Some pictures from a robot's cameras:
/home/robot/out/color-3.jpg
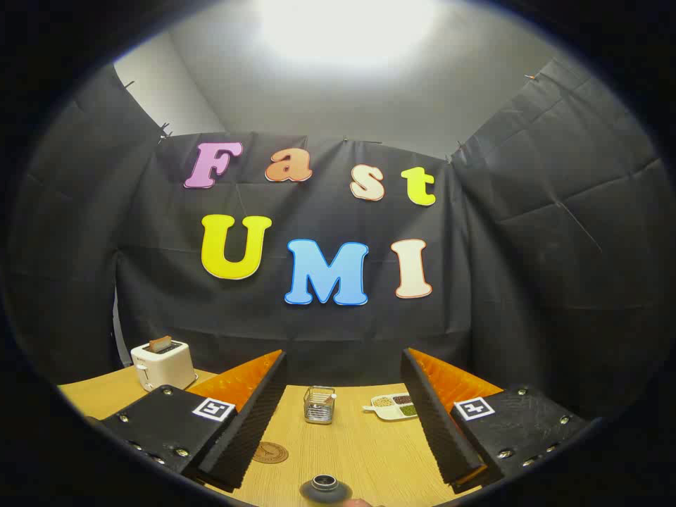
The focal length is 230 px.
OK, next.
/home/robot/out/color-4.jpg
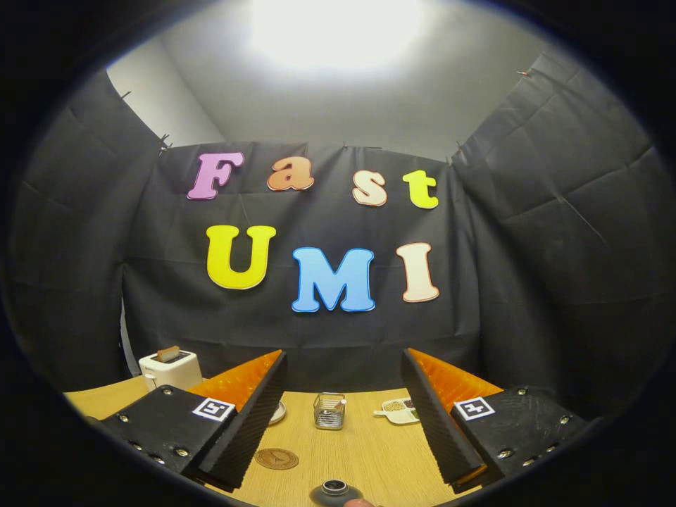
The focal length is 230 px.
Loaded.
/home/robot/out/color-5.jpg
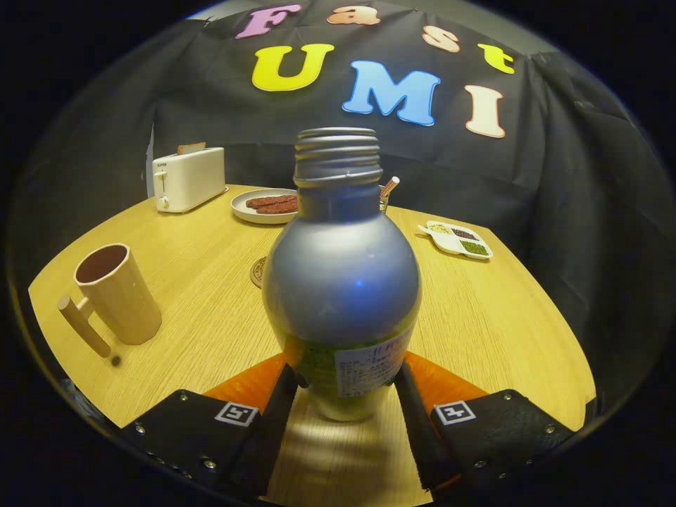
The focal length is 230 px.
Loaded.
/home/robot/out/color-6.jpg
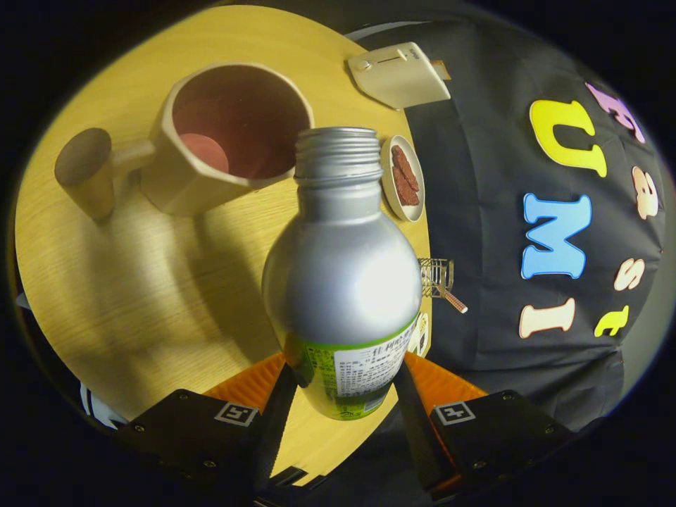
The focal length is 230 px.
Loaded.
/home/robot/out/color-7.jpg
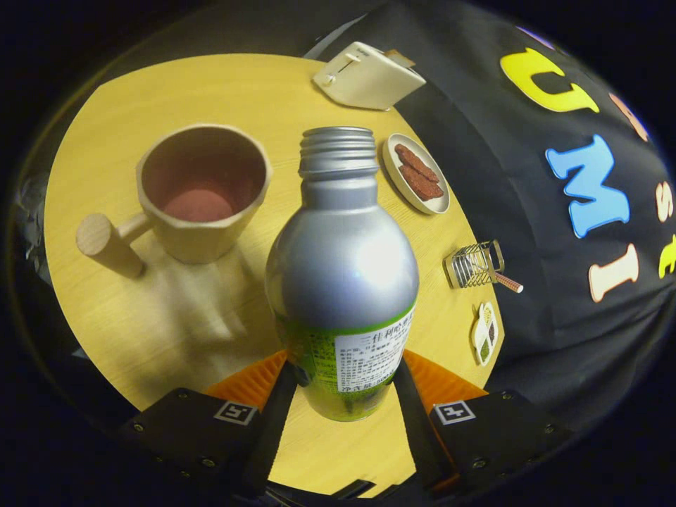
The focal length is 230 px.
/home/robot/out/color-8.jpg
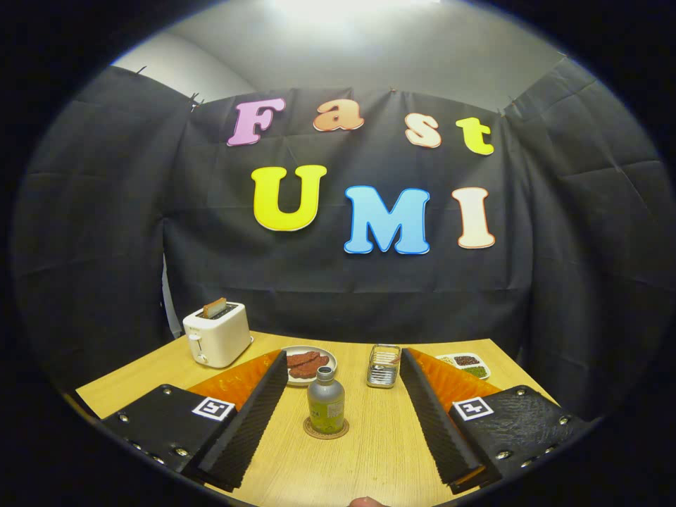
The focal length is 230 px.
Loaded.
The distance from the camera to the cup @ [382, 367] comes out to fifty-six centimetres.
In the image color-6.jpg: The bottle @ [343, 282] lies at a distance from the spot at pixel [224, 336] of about eighteen centimetres.
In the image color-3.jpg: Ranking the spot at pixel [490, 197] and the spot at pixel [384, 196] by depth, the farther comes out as the spot at pixel [384, 196].
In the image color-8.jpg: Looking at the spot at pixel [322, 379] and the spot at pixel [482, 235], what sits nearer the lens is the spot at pixel [322, 379].
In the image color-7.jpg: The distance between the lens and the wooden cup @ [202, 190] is nineteen centimetres.
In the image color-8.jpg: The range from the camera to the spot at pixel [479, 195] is eighty-two centimetres.
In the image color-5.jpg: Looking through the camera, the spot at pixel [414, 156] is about seventy-four centimetres away.
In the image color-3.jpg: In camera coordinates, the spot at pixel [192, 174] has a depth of one hundred six centimetres.
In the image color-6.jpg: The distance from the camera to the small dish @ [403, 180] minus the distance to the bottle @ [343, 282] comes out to forty centimetres.
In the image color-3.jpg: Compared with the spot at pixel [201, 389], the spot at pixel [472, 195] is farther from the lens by ninety-two centimetres.
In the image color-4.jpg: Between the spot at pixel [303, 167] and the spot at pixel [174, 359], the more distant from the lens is the spot at pixel [303, 167].
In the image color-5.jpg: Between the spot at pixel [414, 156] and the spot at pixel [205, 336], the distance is eighty-four centimetres.
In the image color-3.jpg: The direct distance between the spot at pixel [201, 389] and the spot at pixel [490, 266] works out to one hundred two centimetres.
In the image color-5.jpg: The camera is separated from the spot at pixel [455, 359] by twenty centimetres.
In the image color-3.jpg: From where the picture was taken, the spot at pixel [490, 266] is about eighty-two centimetres away.
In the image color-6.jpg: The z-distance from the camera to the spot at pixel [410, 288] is eight centimetres.
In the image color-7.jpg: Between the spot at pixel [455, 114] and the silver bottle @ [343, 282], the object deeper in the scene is the spot at pixel [455, 114].
